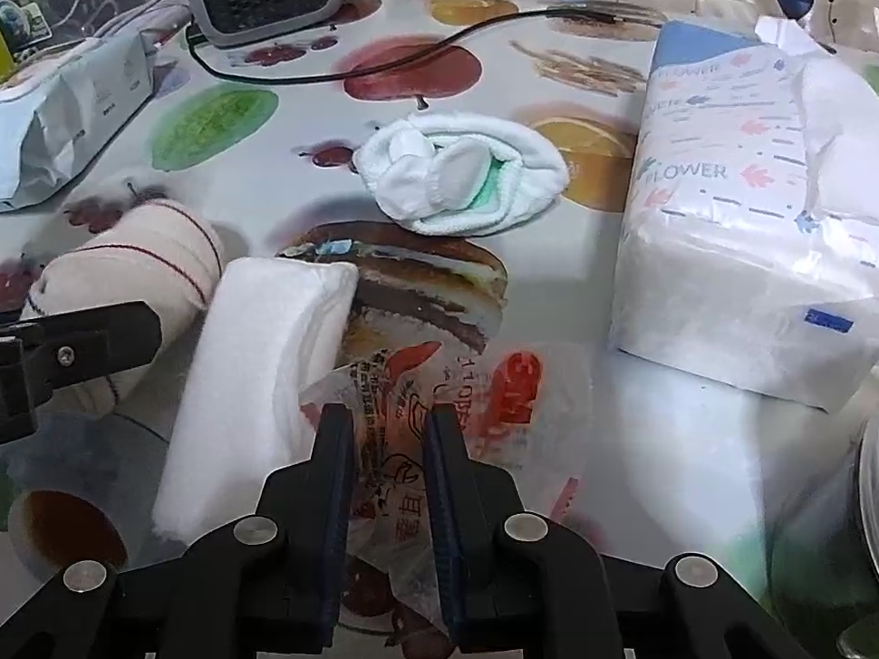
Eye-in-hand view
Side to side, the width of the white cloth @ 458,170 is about 4.2 cm.
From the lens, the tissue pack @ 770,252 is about 11.1 cm away.
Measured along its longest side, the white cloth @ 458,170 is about 7.4 cm.
